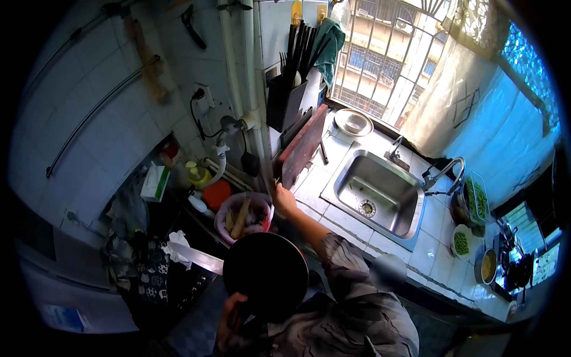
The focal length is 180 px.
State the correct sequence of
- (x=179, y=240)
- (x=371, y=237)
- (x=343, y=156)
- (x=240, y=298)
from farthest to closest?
1. (x=343, y=156)
2. (x=371, y=237)
3. (x=179, y=240)
4. (x=240, y=298)

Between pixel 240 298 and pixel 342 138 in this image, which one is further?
pixel 342 138

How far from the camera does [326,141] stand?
93.4 cm

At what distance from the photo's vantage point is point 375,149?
930 mm

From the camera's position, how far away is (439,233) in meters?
0.677

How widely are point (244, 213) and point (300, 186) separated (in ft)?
0.874

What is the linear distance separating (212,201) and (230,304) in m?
0.485

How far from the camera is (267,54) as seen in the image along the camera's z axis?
30.6cm

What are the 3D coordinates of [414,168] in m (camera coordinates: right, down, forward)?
(0.721, -0.089, 0.867)

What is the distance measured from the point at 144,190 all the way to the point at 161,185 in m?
0.078

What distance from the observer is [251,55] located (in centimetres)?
28.6

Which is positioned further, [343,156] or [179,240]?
[343,156]

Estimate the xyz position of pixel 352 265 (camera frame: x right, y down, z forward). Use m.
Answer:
(0.129, 0.165, 0.330)

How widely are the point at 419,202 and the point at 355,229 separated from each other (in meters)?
0.420

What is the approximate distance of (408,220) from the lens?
2.600 ft

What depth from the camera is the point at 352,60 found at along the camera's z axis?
6661 mm

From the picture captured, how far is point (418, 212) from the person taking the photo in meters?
0.744

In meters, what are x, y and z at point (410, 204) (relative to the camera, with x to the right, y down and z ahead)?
(0.670, 0.115, 0.848)

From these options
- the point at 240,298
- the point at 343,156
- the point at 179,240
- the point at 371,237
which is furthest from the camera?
the point at 343,156

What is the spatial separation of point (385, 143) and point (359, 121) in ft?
0.690

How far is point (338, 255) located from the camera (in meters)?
0.366

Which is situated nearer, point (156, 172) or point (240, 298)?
point (240, 298)

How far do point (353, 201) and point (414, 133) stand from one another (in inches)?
21.37
